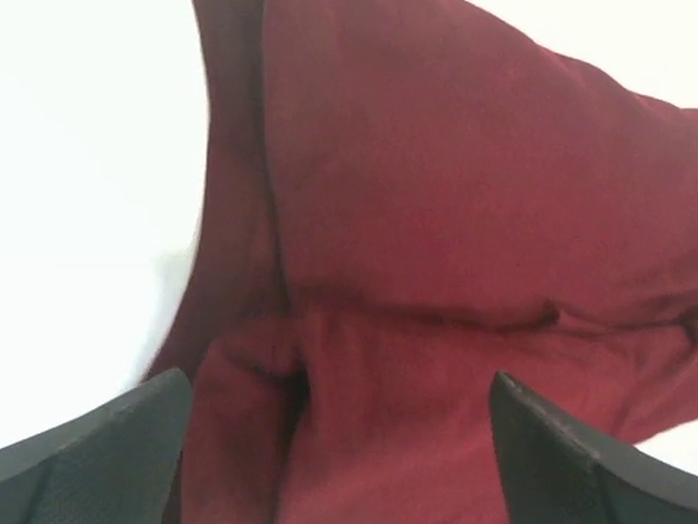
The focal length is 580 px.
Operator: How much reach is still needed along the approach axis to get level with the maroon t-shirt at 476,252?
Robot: 88 mm more.
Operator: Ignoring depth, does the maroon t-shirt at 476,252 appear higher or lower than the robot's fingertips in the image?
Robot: The maroon t-shirt at 476,252 is higher in the image.
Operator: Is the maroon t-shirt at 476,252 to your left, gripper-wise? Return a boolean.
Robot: false
